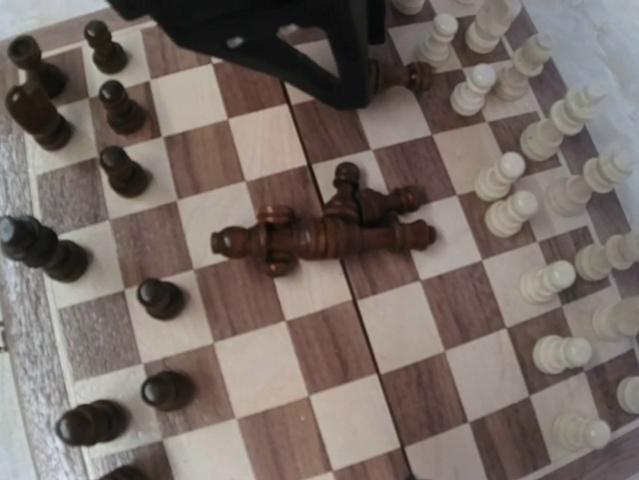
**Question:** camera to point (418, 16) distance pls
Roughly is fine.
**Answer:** 0.25 m, roughly.

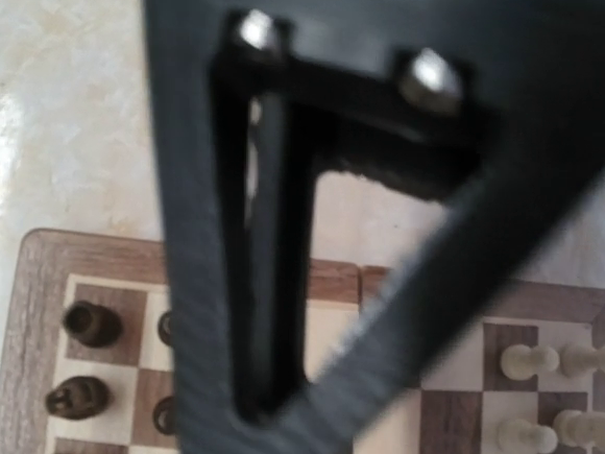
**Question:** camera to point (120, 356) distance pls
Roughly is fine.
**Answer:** 0.20 m, roughly.

